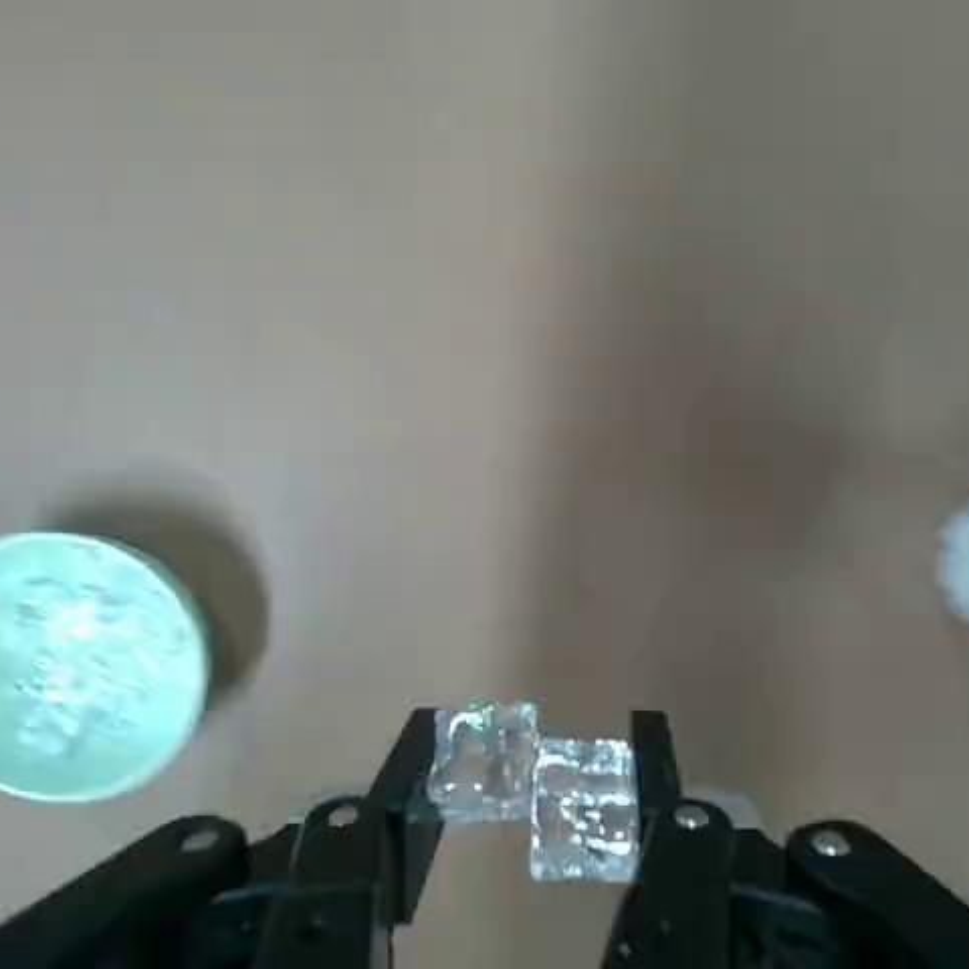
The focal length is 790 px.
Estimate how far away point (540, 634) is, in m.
0.451
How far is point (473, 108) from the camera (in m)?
0.413
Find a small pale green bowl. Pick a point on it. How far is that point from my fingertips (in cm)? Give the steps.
Where the fingertips would meet: at (541, 749), depth ≈ 15.6 cm
Small pale green bowl: at (69, 640), depth ≈ 40.8 cm
Forward = object depth - fingertip depth = 40.8 - 15.6 = 25.2 cm
Right of the fingertips ≈ -26.2 cm
Down from the fingertips ≈ 2.6 cm
Straight-line distance = sqrt(forward^2 + right^2 + down^2) = sqrt(25.2^2 + (-26.2)^2 + 2.6^2) = 36.4 cm
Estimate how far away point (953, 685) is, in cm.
47.9
